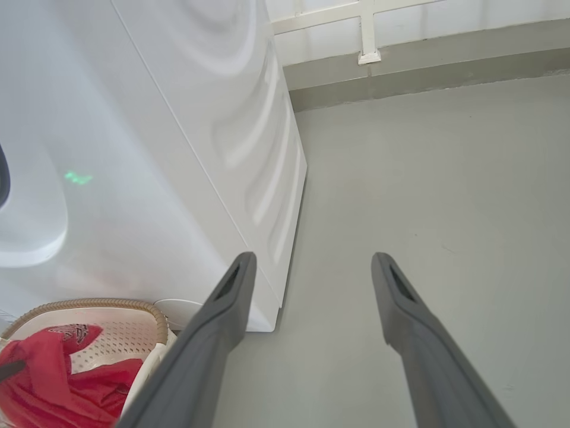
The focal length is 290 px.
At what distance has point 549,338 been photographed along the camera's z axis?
0.35m

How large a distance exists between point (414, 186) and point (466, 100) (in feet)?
1.38

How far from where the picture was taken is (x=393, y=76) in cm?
92.5

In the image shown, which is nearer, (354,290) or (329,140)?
(354,290)

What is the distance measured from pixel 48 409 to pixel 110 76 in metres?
0.37

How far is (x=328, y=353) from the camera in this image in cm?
42.5

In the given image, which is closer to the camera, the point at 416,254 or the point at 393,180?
the point at 416,254

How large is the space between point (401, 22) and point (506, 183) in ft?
2.66

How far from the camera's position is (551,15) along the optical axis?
0.97 metres

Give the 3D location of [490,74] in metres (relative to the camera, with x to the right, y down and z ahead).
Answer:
(0.619, -0.423, 0.859)

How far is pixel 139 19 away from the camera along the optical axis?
0.24 meters

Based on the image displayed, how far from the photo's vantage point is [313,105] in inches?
40.61

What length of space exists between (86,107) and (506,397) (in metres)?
0.52

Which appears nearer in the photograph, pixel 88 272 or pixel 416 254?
pixel 88 272

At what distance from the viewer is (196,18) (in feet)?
1.05

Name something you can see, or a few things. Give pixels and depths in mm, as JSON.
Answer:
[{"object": "low wall ledge", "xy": [459, 54], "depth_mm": 910}]

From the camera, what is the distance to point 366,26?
3.146 ft

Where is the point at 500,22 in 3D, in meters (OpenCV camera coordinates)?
(0.775, -0.689, 1.022)
